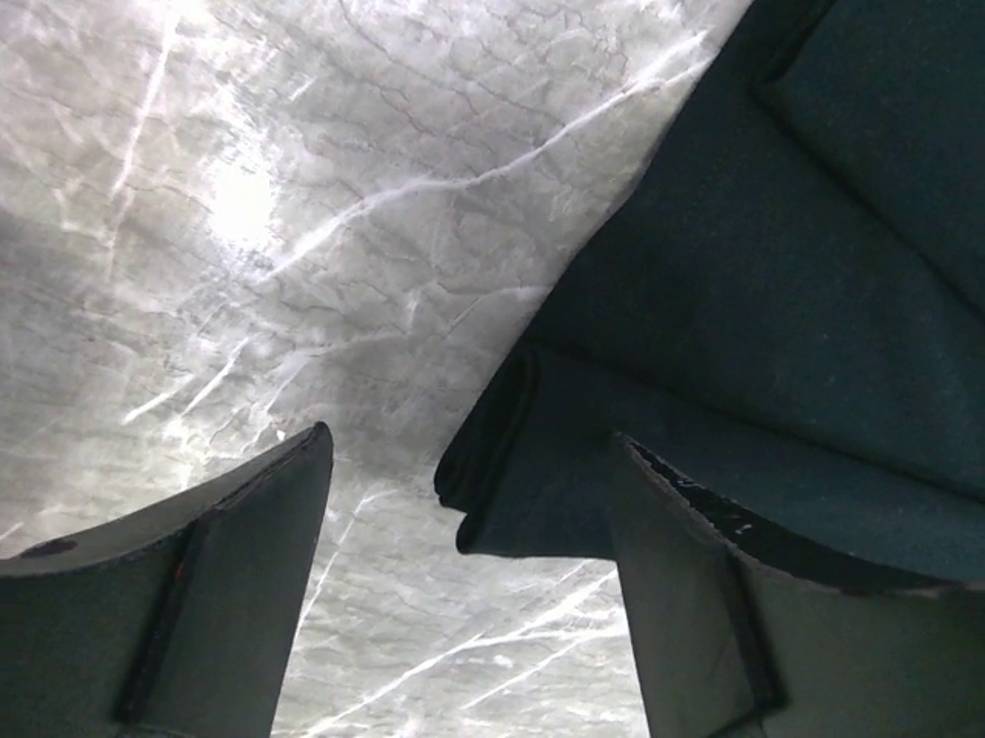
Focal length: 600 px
Operator: Could you estimate how far the black cloth at <771, 319> is from the fingertips of the gripper?
a) 17.4 centimeters
b) 8.5 centimeters
c) 12.2 centimeters
d) 25.0 centimeters
Robot: b
